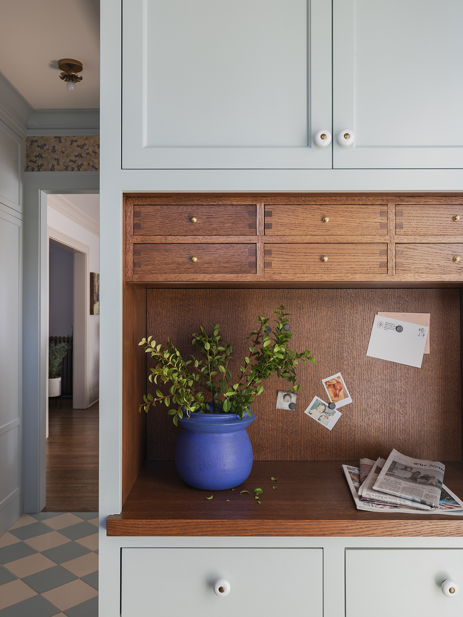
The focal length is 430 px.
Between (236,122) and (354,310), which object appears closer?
(236,122)

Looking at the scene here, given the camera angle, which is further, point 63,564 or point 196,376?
point 63,564

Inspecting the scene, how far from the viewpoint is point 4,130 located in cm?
278

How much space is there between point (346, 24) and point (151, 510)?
128 cm

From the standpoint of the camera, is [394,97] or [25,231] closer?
[394,97]

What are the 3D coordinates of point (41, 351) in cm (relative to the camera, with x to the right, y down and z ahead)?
(-138, 31, 311)

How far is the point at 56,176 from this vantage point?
3.09m

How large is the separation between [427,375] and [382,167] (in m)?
0.71

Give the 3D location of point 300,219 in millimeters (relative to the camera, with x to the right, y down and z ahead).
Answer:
(176, -225, 1087)

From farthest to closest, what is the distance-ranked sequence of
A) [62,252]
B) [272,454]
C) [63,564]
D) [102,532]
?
[62,252]
[63,564]
[272,454]
[102,532]

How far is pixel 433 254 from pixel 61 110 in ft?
9.66

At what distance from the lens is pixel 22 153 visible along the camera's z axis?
3.05m

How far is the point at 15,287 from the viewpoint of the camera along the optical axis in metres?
2.96

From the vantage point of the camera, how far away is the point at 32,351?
3082 millimetres

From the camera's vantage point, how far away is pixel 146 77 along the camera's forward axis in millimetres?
1050

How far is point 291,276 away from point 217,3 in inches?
27.3

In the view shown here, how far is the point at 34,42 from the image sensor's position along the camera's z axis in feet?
7.43

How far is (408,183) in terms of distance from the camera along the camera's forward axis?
106 cm

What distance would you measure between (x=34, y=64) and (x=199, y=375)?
7.43 ft

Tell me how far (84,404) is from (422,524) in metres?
6.07

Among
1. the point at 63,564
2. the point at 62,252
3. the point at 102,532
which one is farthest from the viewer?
the point at 62,252

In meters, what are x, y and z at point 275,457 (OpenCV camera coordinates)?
(0.14, 0.49, 1.40)

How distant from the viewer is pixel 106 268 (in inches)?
41.1
